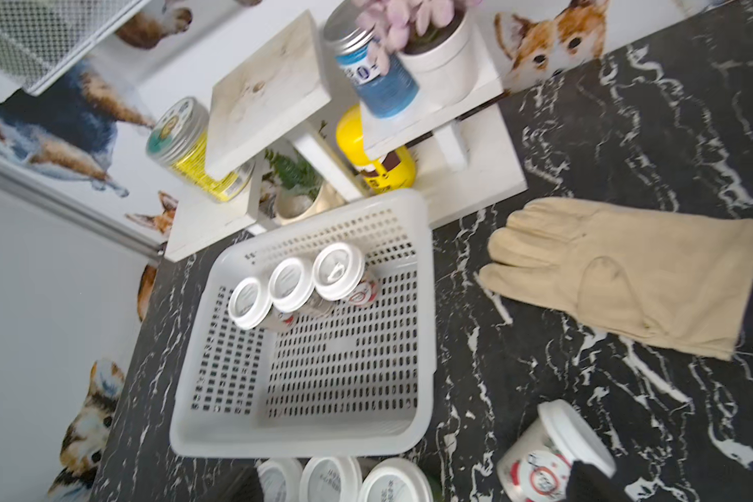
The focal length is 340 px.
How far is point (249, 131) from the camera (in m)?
0.354
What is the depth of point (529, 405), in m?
0.358
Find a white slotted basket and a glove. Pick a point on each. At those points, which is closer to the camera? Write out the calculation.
White slotted basket: at (328, 387), depth ≈ 46.7 cm
Glove: at (650, 276), depth ≈ 34.8 cm
Comparison: 34.8 < 46.7
Closer: glove
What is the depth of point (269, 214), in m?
0.568
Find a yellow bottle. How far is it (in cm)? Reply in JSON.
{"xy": [390, 173], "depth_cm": 48.1}
